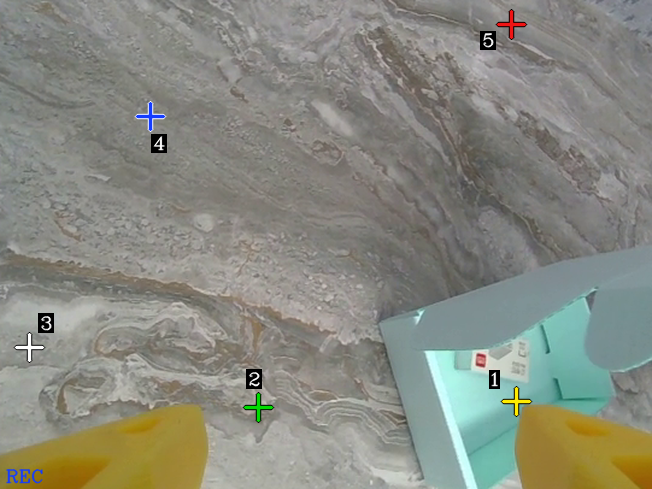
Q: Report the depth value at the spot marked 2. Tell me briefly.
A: About 0.245 m from the camera.
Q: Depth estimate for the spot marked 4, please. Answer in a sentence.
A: The camera is 0.256 m from the spot marked 4.
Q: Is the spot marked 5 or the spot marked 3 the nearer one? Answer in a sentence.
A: The spot marked 3 sits closer.
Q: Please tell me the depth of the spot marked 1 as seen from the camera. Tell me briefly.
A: Looks like 0.330 m.
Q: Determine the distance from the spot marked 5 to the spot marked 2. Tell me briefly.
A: Just about 0.414 m.
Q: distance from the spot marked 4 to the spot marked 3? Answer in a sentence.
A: They're about 0.126 m apart.
